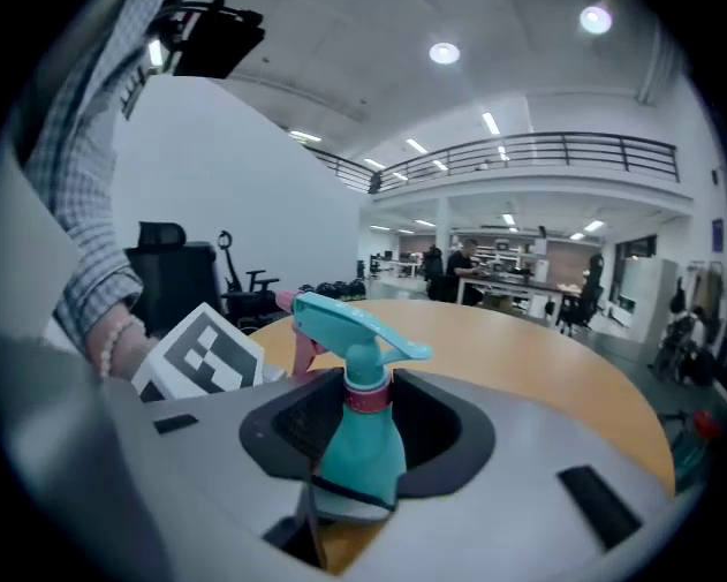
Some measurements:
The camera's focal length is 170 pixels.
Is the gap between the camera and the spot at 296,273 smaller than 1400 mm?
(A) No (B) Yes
A

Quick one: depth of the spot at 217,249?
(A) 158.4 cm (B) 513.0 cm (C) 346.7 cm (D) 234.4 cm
A

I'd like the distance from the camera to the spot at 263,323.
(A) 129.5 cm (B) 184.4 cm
B

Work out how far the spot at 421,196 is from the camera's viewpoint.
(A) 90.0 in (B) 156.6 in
B

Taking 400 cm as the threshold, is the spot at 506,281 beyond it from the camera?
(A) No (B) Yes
A

